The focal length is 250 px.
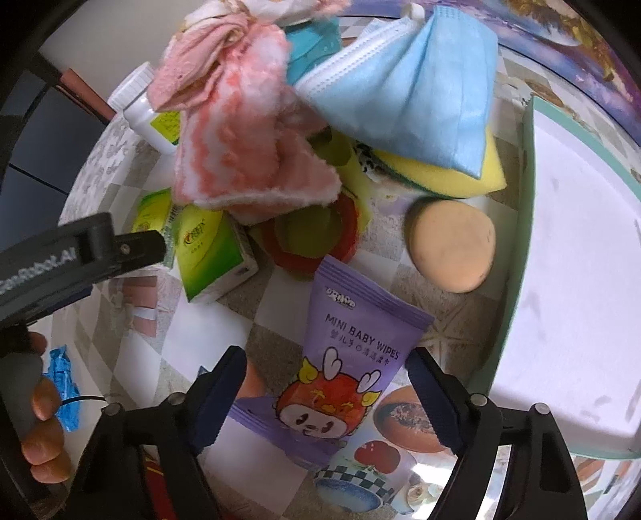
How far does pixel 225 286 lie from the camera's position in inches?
5.34

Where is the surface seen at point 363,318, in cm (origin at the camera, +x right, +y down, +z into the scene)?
(1.5, 1.4, 9.5)

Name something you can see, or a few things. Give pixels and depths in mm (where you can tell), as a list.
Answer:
- mint-edged white tray (517, 248): 104 mm
- round beige sponge (452, 246): 108 mm
- purple baby wipes pouch (344, 372): 94 mm
- red ring (316, 236)
- blue face mask (420, 92): 58 mm
- yellow sponge (436, 176): 97 mm

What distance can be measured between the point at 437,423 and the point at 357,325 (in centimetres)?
5.0

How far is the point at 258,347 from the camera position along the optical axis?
0.14 meters

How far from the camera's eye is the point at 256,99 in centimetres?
7.6

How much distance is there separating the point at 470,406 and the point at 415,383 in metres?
0.04

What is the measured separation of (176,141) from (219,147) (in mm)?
153

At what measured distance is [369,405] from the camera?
0.322 ft

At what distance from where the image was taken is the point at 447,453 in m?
0.10

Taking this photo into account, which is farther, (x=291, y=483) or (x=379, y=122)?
(x=291, y=483)

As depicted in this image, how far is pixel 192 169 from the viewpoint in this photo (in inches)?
3.52

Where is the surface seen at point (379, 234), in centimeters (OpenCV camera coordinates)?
(3.1, -2.7, 13.4)

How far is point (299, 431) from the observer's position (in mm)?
93

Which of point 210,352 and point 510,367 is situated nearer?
point 510,367

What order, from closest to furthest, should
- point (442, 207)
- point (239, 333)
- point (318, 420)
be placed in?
point (318, 420), point (442, 207), point (239, 333)

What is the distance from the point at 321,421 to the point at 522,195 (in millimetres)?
173

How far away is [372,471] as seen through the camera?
0.11m
